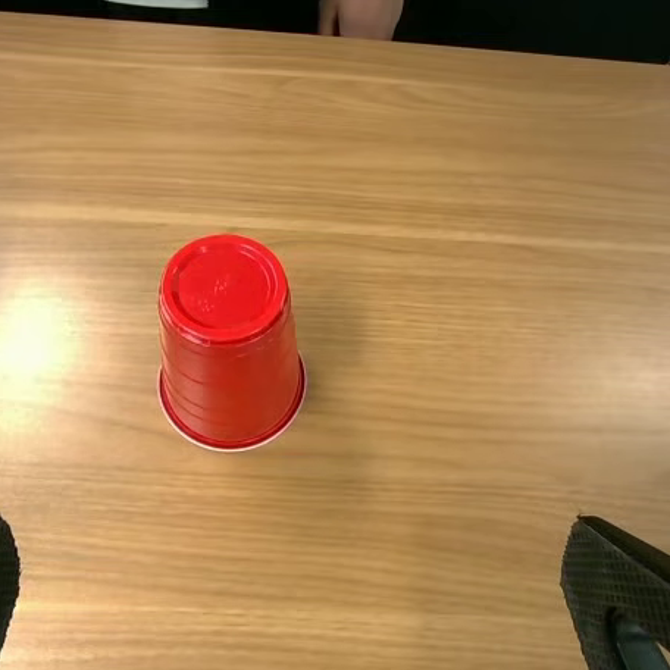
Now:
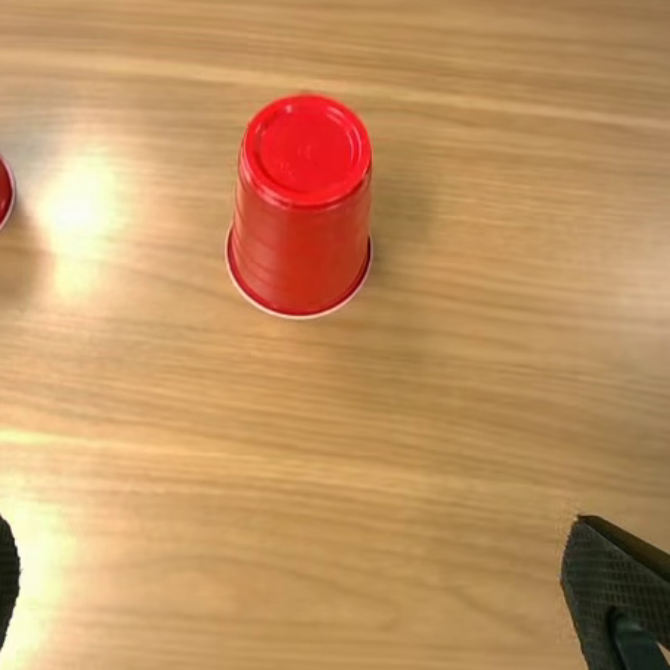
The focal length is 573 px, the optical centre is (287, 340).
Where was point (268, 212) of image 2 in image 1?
[189, 349]
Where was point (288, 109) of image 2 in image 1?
[203, 250]
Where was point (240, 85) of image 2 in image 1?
[171, 226]
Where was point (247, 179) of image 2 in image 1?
[167, 319]
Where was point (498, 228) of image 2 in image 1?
[428, 347]
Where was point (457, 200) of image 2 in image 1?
[386, 323]
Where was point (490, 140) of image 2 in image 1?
[412, 264]
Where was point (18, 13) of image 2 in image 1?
out of view
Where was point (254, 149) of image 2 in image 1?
[172, 289]
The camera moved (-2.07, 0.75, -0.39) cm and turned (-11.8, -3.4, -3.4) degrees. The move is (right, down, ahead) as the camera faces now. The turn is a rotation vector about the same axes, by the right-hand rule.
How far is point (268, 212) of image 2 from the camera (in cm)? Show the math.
Match in image 1: (189, 349)
Lens distortion: small
Corrected for the turn = (189, 349) rotated by (11.8, 3.4, 3.4) degrees = (225, 225)
Disparity in x = 225 − 268 = -43 px
Pixels from centre = 225 − 287 = -62 px
Depth = (focal length × move right − pixels from centre × move ahead) / disparity = (573 × (-2.07) − (-62) × (-0.39)) / (-43) = (-1186.11 − 24.18) / (-43) = -1210.29 / (-43) = 28.1 cm
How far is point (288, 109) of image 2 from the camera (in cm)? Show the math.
Match in image 1: (203, 250)
Lens distortion: small
Corrected for the turn = (203, 250) rotated by (11.8, 3.4, 3.4) degrees = (243, 120)
Disparity in x = 243 − 288 = -45 px
Pixels from centre = 243 − 287 = -44 px
Depth = (focal length × move right − pixels from centre × move ahead) / disparity = (573 × (-2.07) − (-44) × (-0.39)) / (-45) = (-1186.11 − 17.16) / (-45) = -1203.27 / (-45) = 26.7 cm
